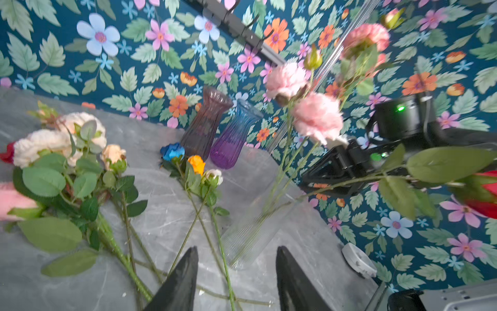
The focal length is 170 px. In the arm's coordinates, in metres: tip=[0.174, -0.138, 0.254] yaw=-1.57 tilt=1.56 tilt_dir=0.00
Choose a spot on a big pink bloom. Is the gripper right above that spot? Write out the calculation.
Big pink bloom: at (318, 122)
Going straight down, the gripper lands: below the image
Gap right in the image ≈ 0.095 m
Gap up in the image ≈ 0.185 m
Image right, in the arm's axes = (cos(yaw), sin(yaw)) = (cos(-1.57), sin(-1.57)) = (0.001, -1.000)
Image up, in the arm's axes = (-sin(yaw), cos(yaw)) = (1.000, 0.001)
Move = gap right * image right + gap up * image up = 0.095 * (0.001, -1.000) + 0.185 * (1.000, 0.001) = (0.185, -0.095) m
New position = tip + move = (0.174, -0.138) + (0.185, -0.095) = (0.359, -0.233) m
Length of the move = sqrt(0.185^2 + (-0.095)^2) = 0.208 m
Lined up (within 0.02 m)? 0.208 >= 0.02, so no
